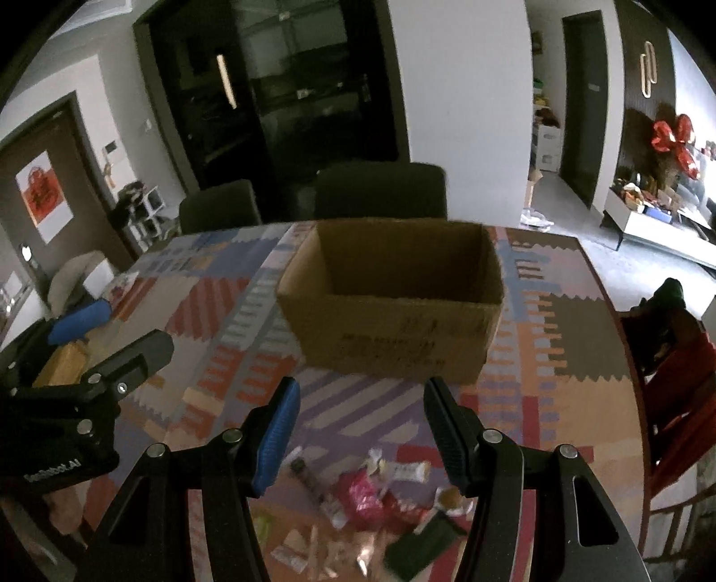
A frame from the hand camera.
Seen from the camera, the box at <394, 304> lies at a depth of 249 millimeters.
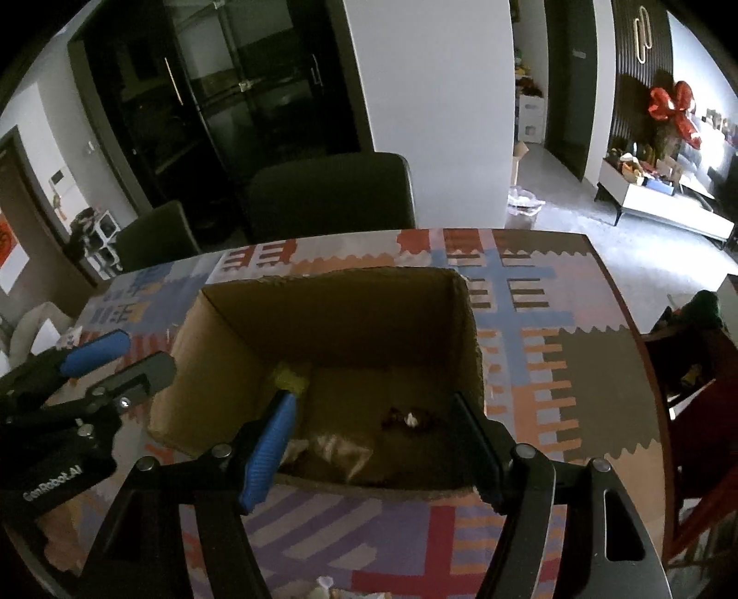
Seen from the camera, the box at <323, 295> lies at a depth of 229 millimeters.
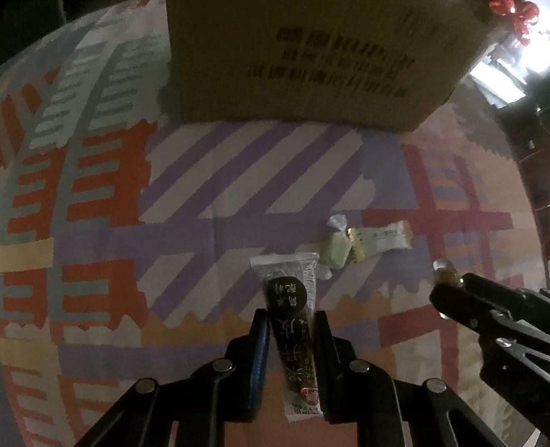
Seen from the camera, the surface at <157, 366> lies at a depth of 142 millimeters.
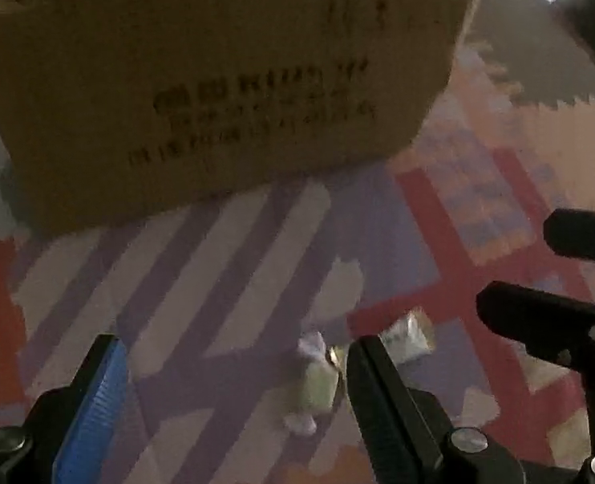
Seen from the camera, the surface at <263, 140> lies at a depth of 245 millimeters.
